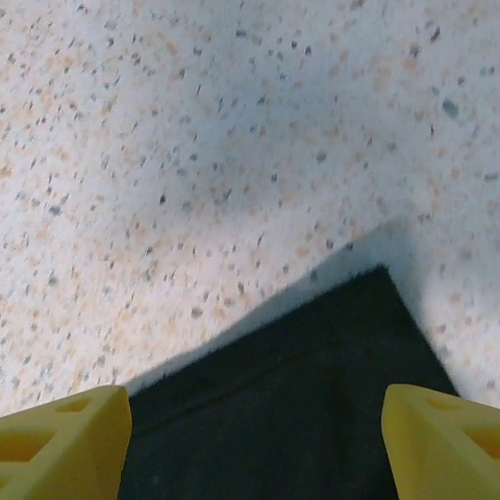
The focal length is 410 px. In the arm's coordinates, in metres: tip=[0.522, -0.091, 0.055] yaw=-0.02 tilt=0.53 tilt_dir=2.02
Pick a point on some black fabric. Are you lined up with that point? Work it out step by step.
Black fabric: at (272, 417)
Spot straight below the gripper: (284, 365)
Gap right in the picture ≈ -0.005 m
Gap up in the picture ≈ -0.017 m
Picture right, in the arm's axes = (cos(yaw), sin(yaw)) = (cos(-0.02), sin(-0.02)) = (1.000, -0.020)
Picture up, in the arm's axes = (-sin(yaw), cos(yaw)) = (0.020, 1.000)
Move = gap right × picture right + gap up × picture up = -0.005 × (1.000, -0.020) + (-0.017) × (0.020, 1.000) = (-0.005, -0.017) m
New position = tip + move = (0.522, -0.091) + (-0.005, -0.017) = (0.517, -0.108) m
Length of the move = √((-0.005)² + (-0.017)²) = 0.018 m
Lined up (within 0.02 m)? 0.018 < 0.02, so yes
